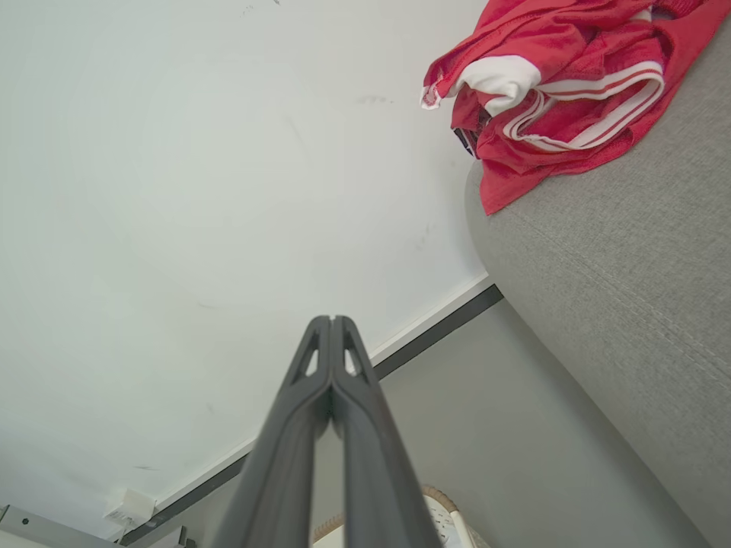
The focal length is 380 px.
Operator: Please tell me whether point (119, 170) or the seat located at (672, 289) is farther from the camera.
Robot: Looks like point (119, 170).
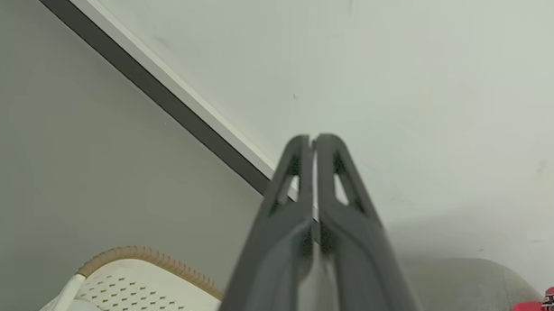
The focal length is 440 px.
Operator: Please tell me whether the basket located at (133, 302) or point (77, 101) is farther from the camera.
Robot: Looks like point (77, 101).
